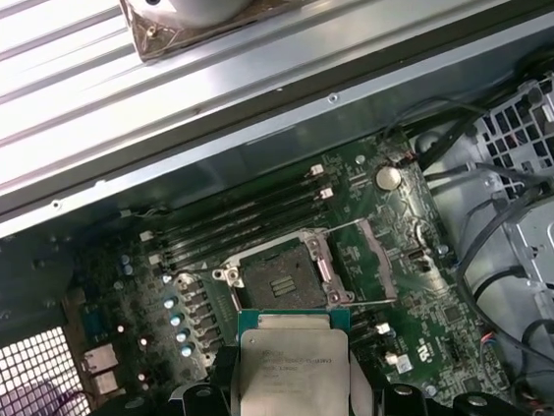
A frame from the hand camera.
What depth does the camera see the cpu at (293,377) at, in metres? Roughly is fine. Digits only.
0.15
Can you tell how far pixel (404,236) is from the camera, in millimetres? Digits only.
325
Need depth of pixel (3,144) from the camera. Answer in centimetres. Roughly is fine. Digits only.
36
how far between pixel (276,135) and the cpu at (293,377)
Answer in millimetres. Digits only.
136
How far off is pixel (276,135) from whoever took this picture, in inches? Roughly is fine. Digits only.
9
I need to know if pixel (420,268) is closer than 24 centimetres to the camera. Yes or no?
no
